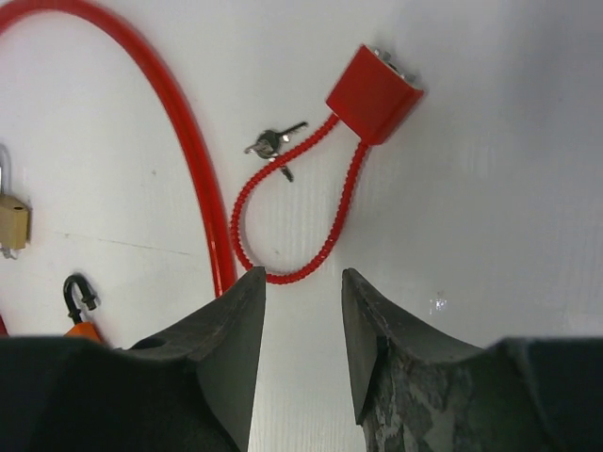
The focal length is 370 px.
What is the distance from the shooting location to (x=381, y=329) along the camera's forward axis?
3.32 inches

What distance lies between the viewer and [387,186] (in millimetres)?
183

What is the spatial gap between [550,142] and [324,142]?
0.333 ft

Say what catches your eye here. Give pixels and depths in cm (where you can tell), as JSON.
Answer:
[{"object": "small key", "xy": [274, 143], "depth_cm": 20.6}, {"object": "brass padlock", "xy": [11, 221], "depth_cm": 33.3}, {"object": "small red cable lock", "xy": [376, 94]}]

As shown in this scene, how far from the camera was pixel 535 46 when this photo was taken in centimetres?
14.6

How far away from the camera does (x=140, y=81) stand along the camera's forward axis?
249 millimetres

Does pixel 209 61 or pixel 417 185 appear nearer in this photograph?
pixel 417 185

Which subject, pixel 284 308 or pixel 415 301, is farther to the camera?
pixel 284 308

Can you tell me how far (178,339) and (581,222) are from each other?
0.158 meters

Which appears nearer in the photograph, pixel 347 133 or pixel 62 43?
pixel 347 133

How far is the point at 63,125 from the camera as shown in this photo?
29.7 centimetres

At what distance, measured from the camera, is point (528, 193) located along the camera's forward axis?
0.509 feet

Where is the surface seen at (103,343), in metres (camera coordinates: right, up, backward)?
(-0.176, -0.099, -0.320)

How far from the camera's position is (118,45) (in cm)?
25.4

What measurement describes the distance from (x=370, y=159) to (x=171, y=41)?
0.499 feet

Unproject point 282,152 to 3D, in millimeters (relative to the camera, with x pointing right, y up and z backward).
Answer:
(-13, 44, -206)

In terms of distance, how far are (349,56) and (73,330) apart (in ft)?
1.006

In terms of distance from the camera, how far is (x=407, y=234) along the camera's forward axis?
18.2 centimetres
